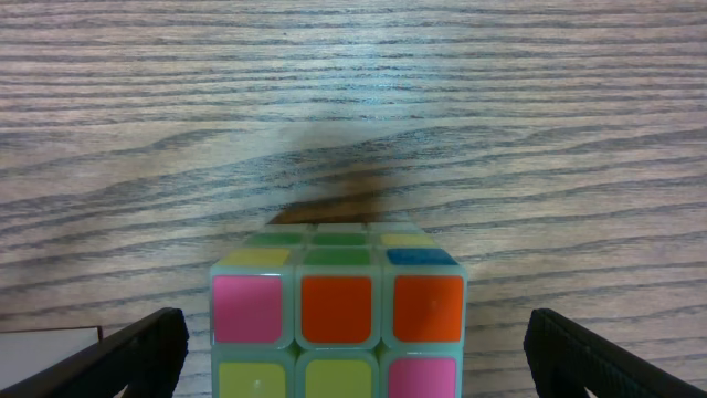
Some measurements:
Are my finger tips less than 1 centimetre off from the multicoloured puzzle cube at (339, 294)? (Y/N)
N
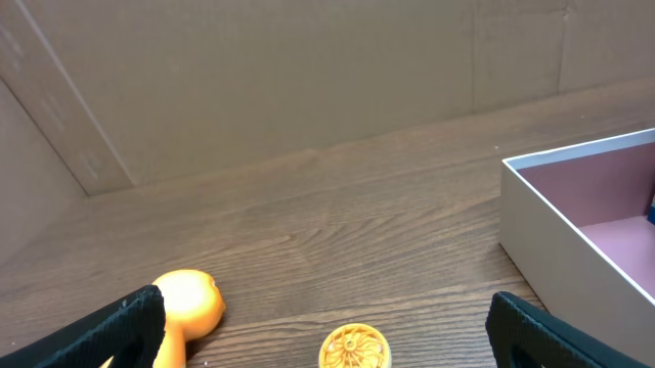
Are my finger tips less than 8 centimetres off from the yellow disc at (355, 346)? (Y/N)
N
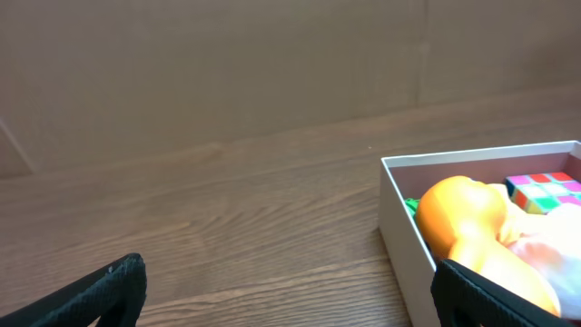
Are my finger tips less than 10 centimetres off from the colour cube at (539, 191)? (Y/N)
N
